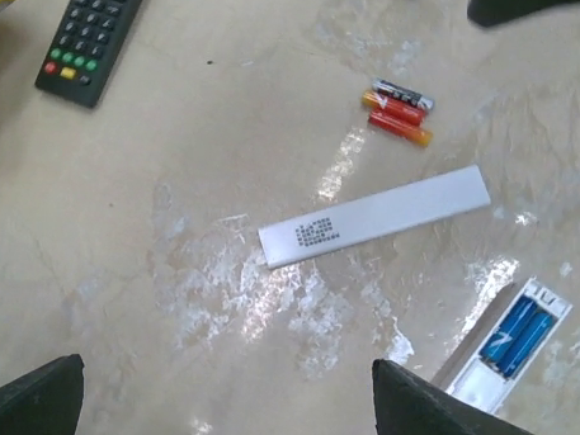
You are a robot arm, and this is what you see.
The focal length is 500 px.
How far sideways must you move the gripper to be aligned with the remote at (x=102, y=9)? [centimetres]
9.8 cm left
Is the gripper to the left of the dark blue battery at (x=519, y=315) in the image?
Yes
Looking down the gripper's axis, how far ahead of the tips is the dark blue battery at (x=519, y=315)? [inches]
3.8 in
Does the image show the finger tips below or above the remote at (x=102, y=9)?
Below
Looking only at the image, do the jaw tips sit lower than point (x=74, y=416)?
No
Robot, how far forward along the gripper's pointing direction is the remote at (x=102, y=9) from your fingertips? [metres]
0.303 m
